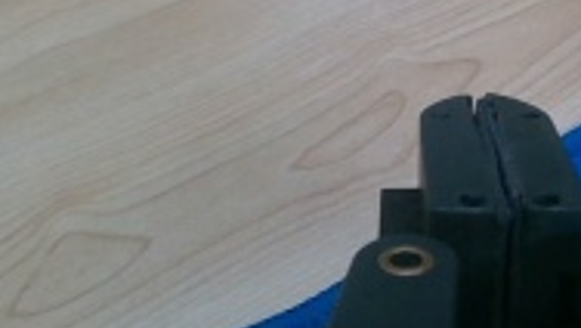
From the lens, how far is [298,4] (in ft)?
0.644

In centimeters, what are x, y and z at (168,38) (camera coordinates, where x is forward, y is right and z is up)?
(19.2, -3.3, 3.5)

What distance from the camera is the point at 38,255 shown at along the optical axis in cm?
16.4

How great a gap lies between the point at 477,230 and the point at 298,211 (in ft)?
0.291

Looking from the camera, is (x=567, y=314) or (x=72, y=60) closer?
(x=567, y=314)

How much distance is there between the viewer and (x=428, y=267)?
0.239 feet

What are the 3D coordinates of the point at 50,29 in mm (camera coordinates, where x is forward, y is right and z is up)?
(195, -64, 37)

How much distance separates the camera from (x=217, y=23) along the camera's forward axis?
0.636 feet

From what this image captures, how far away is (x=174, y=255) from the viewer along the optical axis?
16.3 cm

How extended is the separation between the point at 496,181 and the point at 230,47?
0.117 meters

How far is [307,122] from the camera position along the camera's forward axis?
0.178 metres

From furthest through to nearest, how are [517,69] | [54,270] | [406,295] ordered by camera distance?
[517,69] > [54,270] > [406,295]

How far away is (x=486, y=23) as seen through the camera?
0.191 m

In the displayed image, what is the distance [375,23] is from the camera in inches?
7.57

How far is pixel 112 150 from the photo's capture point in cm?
17.6

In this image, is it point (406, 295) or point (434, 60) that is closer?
point (406, 295)

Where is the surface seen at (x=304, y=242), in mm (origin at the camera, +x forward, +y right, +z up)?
(163, 4, -18)

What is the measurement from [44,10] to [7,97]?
0.029 metres

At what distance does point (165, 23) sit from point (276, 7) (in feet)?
0.102

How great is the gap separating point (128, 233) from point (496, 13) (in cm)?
11.9

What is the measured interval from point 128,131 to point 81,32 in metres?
0.036

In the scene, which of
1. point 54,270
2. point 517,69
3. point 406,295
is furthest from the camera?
point 517,69
